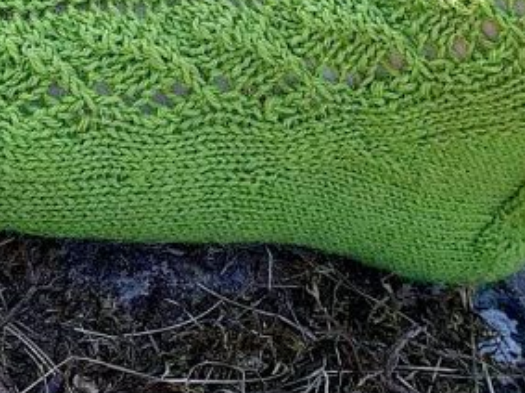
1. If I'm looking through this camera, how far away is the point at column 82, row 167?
46.8 cm
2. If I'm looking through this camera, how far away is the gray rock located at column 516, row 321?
51.5 cm
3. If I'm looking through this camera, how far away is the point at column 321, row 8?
47.5 cm
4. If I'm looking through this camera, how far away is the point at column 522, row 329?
51.2 cm
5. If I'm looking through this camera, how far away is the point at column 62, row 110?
46.7 cm
